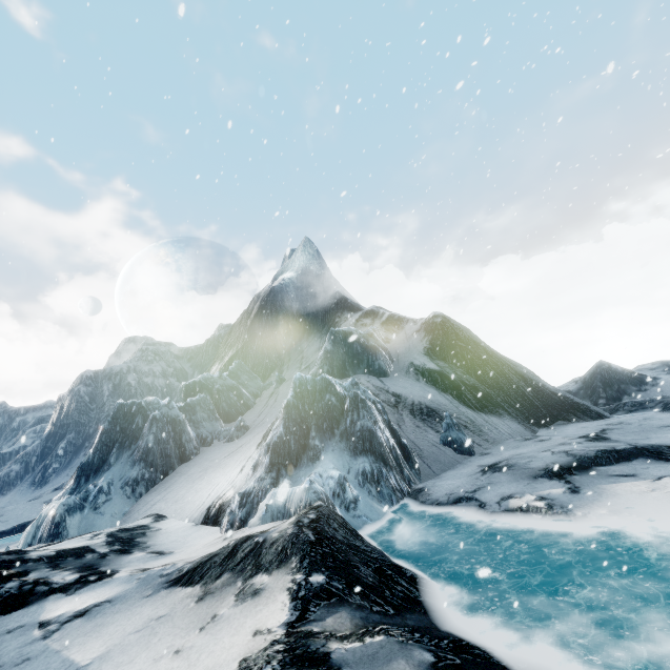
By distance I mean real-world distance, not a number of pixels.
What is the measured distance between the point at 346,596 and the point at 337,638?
3.17 ft

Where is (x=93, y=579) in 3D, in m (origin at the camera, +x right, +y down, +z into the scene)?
(-5.99, 6.07, 8.30)

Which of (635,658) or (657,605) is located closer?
(635,658)

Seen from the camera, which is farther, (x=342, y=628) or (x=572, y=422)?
(x=572, y=422)

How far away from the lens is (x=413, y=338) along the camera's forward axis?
2879cm

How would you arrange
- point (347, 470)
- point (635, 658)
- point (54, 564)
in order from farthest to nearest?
point (347, 470)
point (54, 564)
point (635, 658)

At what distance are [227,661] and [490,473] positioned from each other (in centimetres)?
1040

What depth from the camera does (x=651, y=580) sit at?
17.6ft

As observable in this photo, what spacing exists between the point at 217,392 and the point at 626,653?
96.5 feet

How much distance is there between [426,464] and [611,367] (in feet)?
89.1

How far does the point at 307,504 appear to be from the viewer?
9930 millimetres

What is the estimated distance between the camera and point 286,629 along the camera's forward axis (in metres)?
4.31

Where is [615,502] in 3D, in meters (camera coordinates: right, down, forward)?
(6.70, 4.01, 8.01)

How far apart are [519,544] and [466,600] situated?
100 inches

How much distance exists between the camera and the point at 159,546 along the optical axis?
11.5 m

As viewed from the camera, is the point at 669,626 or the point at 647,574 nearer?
the point at 669,626

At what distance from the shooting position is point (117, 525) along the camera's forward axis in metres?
15.9

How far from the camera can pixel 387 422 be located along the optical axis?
54.3 feet

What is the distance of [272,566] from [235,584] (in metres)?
0.73

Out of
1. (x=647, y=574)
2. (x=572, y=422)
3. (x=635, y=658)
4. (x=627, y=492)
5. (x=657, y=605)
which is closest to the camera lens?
(x=635, y=658)

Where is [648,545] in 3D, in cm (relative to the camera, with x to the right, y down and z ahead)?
(581, 391, 622)

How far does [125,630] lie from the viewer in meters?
5.77

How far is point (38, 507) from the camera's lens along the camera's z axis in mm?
33581
